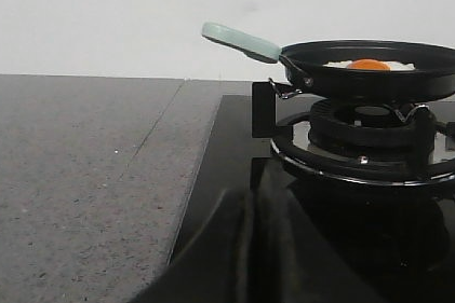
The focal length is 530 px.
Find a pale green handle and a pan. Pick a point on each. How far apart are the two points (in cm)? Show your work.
Pale green handle: at (259, 49), depth: about 39.8 cm
Pan: at (438, 76), depth: about 39.1 cm
Difference in the image plane: about 13.3 cm
Depth difference = 39.8 - 39.1 = 0.7 cm
Straight-line distance = sqrt(difference in the image plane^2 + depth difference^2) = sqrt(13.3^2 + 0.7^2) = 13.3 cm
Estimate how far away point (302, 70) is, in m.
0.417
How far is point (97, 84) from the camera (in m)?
0.710
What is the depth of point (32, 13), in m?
0.730
